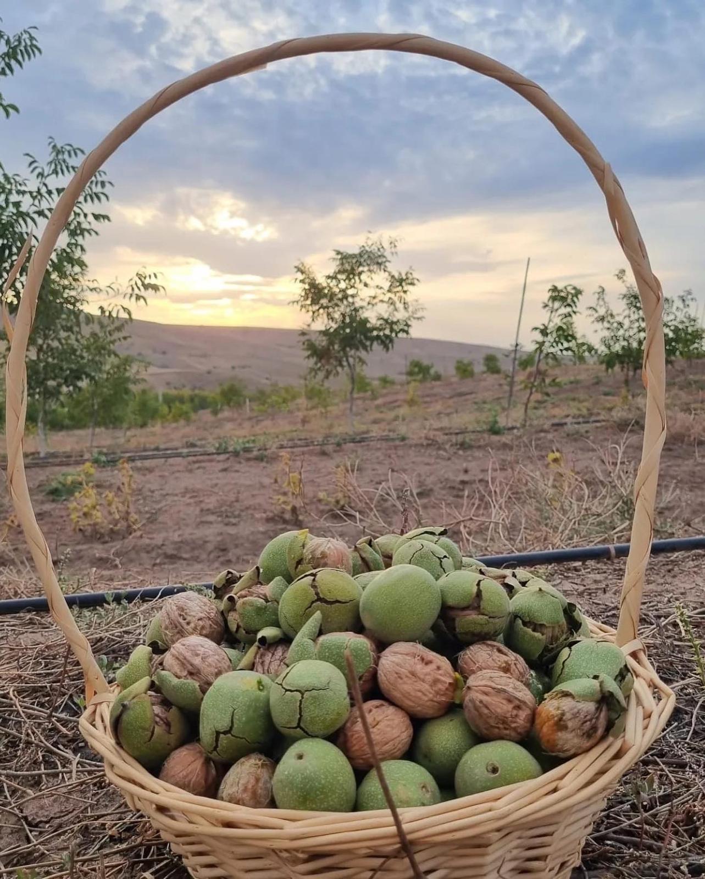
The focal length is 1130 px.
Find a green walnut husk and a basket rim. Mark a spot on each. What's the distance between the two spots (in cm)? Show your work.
Green walnut husk: pixel (146, 724), depth ~ 62.8 cm
Basket rim: pixel (382, 824), depth ~ 57.1 cm
Offset in the image plane ~ 13.5 cm
Depth offset = 62.8 - 57.1 = 5.7 cm
Total distance = sqrt(offset in the image plane**2 + depth offset**2) = sqrt(13.5**2 + 5.7**2) = 14.7 cm
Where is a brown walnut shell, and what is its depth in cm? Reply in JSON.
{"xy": [416, 679], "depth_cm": 62.9}
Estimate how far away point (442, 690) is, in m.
0.630
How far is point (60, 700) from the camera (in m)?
0.835
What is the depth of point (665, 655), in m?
0.864
